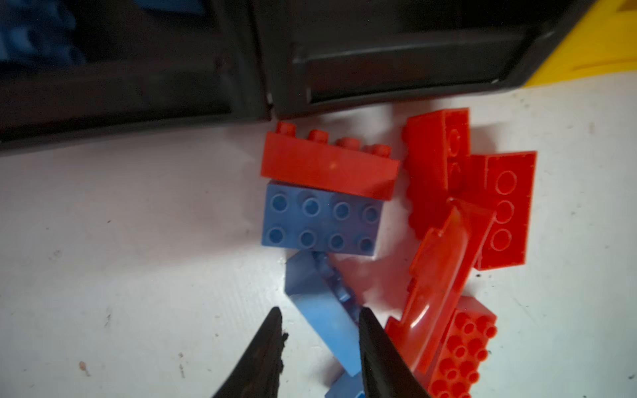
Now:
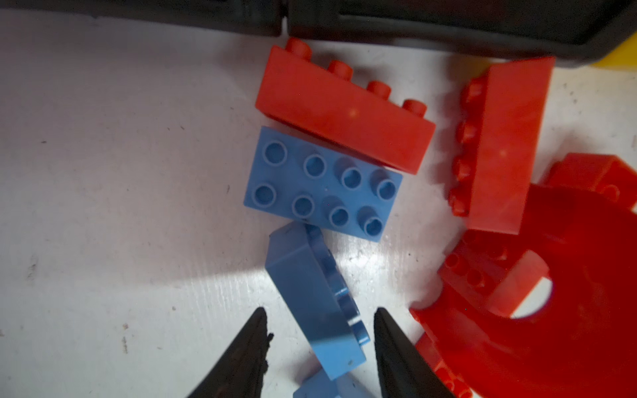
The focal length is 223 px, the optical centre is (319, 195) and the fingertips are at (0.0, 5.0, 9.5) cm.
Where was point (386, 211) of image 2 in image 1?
[374, 230]
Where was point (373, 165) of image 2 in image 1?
[356, 198]
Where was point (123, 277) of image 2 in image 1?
[175, 315]
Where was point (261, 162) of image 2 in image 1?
[270, 211]
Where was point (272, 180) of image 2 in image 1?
[281, 223]
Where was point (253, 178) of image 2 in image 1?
[266, 225]
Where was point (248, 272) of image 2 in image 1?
[272, 296]
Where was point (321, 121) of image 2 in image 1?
[310, 176]
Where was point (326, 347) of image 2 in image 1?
[342, 349]
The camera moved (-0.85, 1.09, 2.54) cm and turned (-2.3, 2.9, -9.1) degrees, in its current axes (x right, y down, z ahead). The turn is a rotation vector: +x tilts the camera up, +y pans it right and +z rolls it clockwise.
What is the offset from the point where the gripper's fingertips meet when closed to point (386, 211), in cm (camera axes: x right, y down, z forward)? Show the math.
Match in image 1: (374, 230)
Lens distortion: small
Corrected for the turn = (374, 230) rotated by (2.3, -2.9, 9.1) degrees = (357, 228)
Parallax in x = 357 - 386 = -29 px
Pixels from centre = 357 - 319 = 38 px
Depth = (focal length × move right - pixels from centre × move ahead) / parallax = (223 × (-0.85) - 38 × 2.54) / (-29) = (-189.55 - 96.52) / (-29) = -286.07 / (-29) = 9.9 cm
Right of the camera = (x - centre x) × depth / focal length = (386 - 319) × 9.9 / 223 = 3.0 cm
Down from the camera = (y - centre y) × depth / focal length = (211 - 195) × 9.9 / 223 = 0.7 cm
Offset = (right, down, depth) - fingertips = (3.0, 0.7, 9.9) - (0.0, 5.0, 9.5) = (3.0, -4.3, 0.4) cm
Between the fingers? no
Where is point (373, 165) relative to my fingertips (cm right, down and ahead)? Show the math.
Match in image 1: (356, 198)
Lens distortion: small
Corrected for the turn = (356, 198) rotated by (2.3, -2.9, 9.1) degrees = (344, 194)
Parallax in x = 344 - 373 = -29 px
Pixels from centre = 344 - 319 = 25 px
Depth = (focal length × move right - pixels from centre × move ahead) / parallax = (223 × (-0.85) - 25 × 2.54) / (-29) = (-189.55 - 63.5) / (-29) = -253.05 / (-29) = 8.7 cm
Right of the camera = (x - centre x) × depth / focal length = (373 - 319) × 8.7 / 223 = 2.1 cm
Down from the camera = (y - centre y) × depth / focal length = (165 - 195) × 8.7 / 223 = -1.2 cm
Offset = (right, down, depth) - fingertips = (2.1, -1.2, 8.7) - (0.0, 5.0, 9.5) = (2.1, -6.2, -0.8) cm
Between the fingers? no
